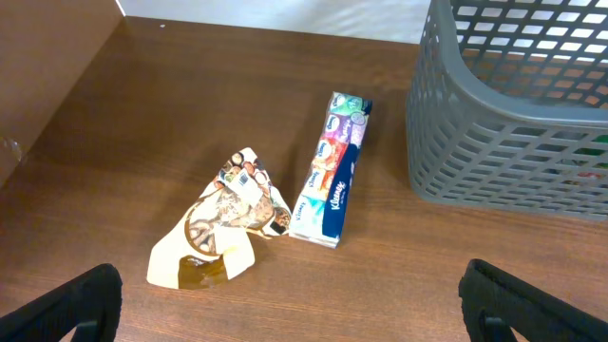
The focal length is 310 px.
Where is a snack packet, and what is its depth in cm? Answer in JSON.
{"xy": [201, 255], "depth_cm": 42.3}
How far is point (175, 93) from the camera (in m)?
0.624
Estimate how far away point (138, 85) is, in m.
0.634
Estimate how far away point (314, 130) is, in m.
0.578
